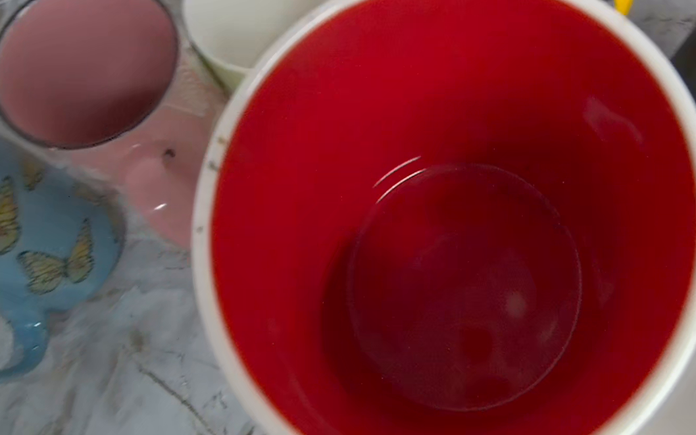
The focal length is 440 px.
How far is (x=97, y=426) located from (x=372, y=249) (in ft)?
0.871

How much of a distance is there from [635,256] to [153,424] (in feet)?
1.010

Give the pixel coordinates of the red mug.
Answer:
[456, 235]

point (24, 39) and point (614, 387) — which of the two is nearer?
point (614, 387)

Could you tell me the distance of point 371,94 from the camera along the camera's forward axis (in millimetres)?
107

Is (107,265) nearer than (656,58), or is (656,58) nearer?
(656,58)

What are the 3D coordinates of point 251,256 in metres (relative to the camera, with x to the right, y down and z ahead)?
(-0.017, 0.007, 0.090)

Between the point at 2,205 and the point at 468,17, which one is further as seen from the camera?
the point at 2,205

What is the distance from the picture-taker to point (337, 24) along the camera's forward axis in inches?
3.58

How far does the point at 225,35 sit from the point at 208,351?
0.183m

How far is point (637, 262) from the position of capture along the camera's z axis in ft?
0.261

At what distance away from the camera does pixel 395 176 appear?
133 millimetres

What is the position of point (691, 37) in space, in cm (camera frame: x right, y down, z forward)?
(20.9, -10.3, 23.8)

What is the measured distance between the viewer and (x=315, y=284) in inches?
4.45

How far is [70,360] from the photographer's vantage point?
32.6cm

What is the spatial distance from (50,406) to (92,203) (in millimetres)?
123

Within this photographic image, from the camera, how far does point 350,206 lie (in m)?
0.127

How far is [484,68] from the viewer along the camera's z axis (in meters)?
0.098
